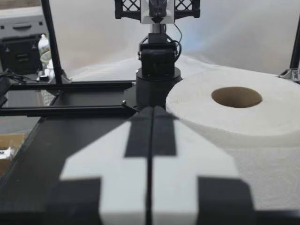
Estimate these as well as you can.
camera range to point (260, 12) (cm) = 108.0
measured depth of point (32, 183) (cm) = 57.9
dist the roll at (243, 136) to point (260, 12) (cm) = 100.9
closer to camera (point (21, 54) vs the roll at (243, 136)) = roll at (243, 136)
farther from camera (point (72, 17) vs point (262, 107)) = point (72, 17)
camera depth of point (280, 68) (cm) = 112.7
